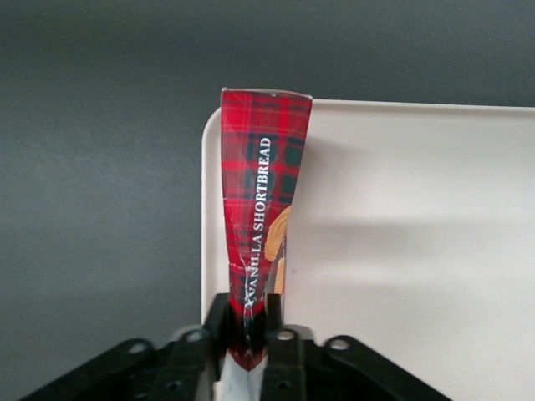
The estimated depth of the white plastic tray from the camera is 10 in.
